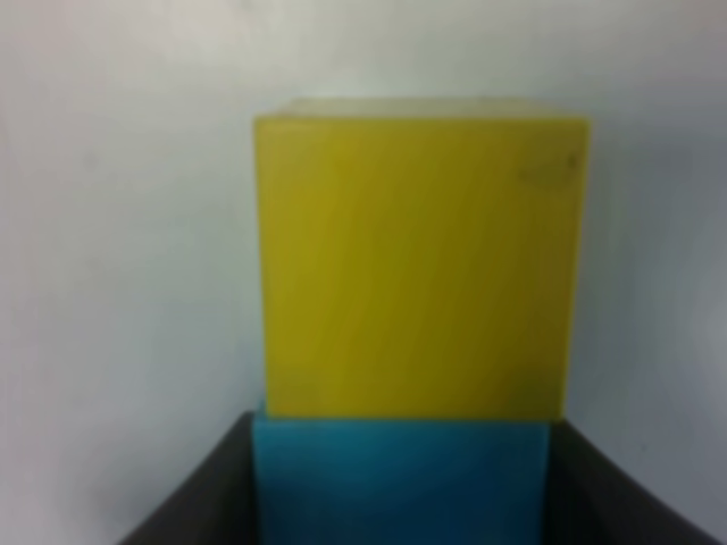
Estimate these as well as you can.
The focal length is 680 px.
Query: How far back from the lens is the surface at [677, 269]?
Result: 0.127 meters
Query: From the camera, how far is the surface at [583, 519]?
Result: 0.096 meters
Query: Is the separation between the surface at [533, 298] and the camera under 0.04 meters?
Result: No
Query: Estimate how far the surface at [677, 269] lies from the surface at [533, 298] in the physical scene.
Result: 0.051 meters
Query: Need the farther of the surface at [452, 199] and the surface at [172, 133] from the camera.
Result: The surface at [172, 133]
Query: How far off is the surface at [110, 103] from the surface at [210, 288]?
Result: 0.037 meters
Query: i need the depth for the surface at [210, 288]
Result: 0.128 meters
